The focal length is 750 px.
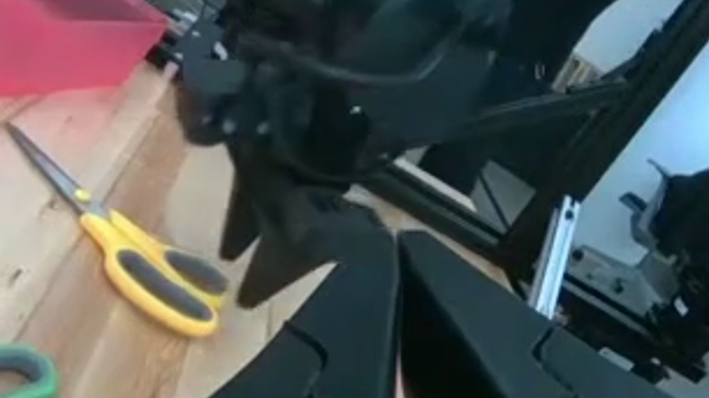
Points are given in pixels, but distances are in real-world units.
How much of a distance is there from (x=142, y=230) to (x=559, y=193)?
492 millimetres

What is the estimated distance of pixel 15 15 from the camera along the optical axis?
47.4cm

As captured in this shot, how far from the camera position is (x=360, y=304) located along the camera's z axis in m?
0.081

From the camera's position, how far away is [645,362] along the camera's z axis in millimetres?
888

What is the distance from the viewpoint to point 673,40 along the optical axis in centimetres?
73.9

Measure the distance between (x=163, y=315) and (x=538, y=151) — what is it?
55.1 centimetres

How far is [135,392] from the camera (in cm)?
35.6

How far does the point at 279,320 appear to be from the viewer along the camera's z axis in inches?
18.90

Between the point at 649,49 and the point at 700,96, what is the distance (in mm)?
3209

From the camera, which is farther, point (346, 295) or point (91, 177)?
point (91, 177)

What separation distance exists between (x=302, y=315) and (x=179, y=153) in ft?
1.764

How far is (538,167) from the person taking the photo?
2.818 feet

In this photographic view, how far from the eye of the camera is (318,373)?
0.066 m

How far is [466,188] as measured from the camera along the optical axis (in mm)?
901

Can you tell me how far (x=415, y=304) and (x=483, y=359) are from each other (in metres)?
0.020

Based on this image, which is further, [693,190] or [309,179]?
[693,190]

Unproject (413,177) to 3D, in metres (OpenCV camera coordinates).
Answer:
(0.065, -0.026, 0.838)

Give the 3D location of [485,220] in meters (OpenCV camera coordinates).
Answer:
(0.147, 0.023, 0.855)

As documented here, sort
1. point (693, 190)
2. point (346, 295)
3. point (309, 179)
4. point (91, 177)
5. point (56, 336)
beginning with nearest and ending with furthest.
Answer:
point (346, 295) → point (56, 336) → point (309, 179) → point (91, 177) → point (693, 190)

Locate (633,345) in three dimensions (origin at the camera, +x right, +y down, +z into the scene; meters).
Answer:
(0.321, 0.168, 0.888)

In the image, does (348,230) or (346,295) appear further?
(348,230)

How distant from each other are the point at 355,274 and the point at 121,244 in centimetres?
36.6

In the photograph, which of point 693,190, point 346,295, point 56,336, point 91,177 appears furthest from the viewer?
point 693,190
